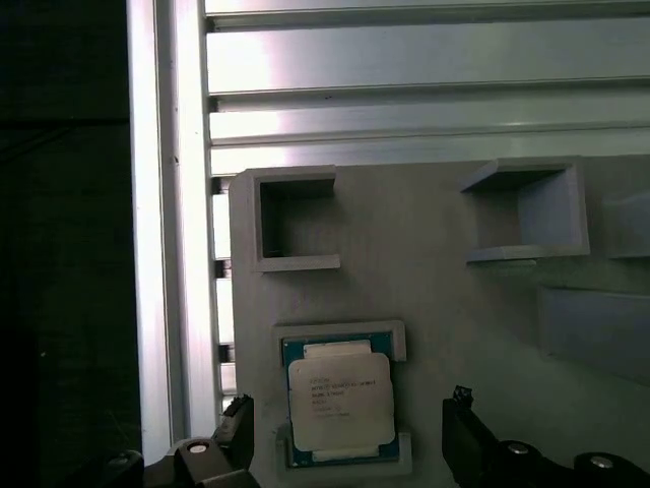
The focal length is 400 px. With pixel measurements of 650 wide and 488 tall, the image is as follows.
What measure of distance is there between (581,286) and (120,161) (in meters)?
1.09

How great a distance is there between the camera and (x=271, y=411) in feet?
0.60

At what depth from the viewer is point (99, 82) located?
3.403 feet

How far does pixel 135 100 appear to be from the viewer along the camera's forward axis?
7.57 inches

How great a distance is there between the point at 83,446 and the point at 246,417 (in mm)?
1117

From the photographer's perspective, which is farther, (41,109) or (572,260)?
(41,109)

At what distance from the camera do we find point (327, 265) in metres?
0.15

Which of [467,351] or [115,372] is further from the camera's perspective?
[115,372]

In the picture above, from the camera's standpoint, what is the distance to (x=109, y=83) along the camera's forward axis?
1037mm

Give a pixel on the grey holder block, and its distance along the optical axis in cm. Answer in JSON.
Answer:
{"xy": [556, 211], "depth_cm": 16.0}

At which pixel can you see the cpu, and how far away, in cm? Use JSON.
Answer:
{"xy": [338, 406], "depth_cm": 16.7}

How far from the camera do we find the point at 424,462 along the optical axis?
18.3 centimetres

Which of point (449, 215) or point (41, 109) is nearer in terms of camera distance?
point (449, 215)

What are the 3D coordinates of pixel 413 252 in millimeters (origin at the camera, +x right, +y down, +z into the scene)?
(42, 1, 187)

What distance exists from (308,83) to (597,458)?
181 mm

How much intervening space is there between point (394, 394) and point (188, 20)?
0.20m

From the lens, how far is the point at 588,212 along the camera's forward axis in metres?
0.19

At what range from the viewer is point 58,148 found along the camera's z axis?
3.387 feet

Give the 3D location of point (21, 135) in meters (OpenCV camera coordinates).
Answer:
(-0.731, -0.275, 0.963)
